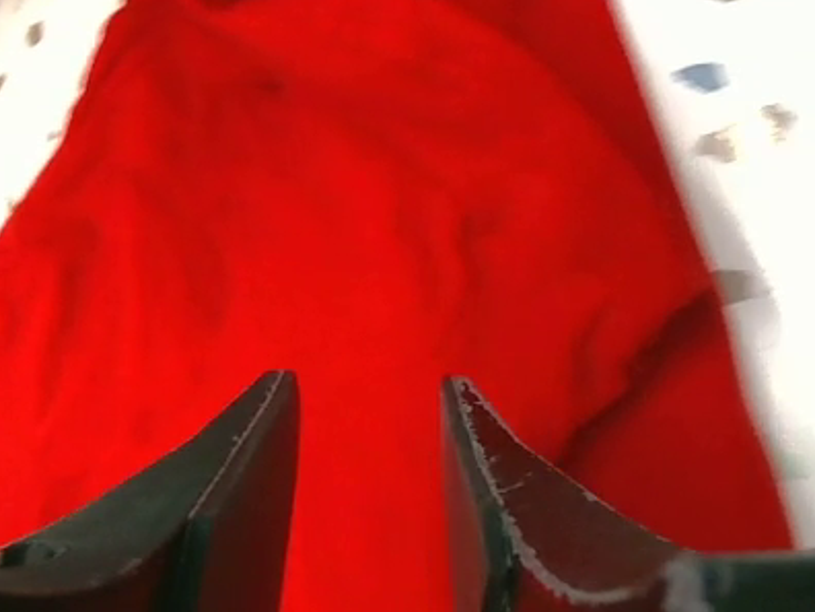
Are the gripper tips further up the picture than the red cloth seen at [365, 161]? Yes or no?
no

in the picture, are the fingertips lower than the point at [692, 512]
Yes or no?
no

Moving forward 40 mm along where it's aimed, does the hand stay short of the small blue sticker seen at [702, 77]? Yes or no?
yes

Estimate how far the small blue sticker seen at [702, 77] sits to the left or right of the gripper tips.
right: 77 mm

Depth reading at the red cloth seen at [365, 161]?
about 242 mm

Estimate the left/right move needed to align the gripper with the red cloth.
left: 5 mm

